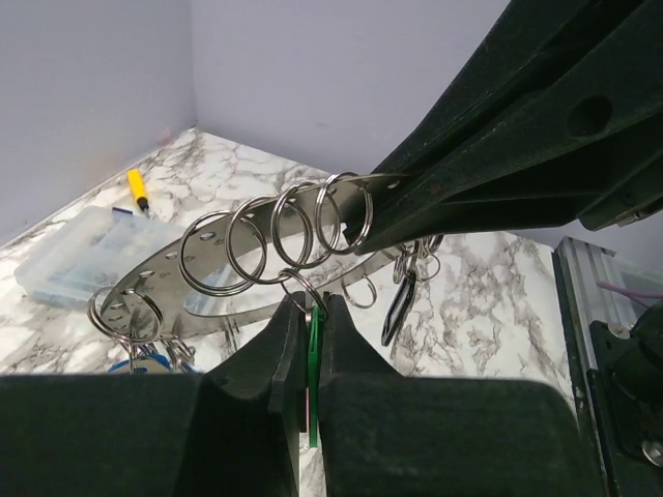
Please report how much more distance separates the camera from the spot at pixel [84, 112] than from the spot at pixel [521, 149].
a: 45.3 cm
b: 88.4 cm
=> a: 45.3 cm
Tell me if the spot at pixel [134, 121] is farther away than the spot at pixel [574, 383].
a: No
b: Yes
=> b: Yes
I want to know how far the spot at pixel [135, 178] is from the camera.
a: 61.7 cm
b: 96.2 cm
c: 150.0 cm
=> a: 61.7 cm
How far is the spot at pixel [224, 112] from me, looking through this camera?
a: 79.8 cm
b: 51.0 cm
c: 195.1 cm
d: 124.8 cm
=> a: 79.8 cm
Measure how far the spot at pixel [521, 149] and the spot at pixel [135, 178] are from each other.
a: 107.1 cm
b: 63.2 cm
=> b: 63.2 cm
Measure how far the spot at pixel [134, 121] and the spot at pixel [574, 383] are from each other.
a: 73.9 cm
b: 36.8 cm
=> a: 73.9 cm
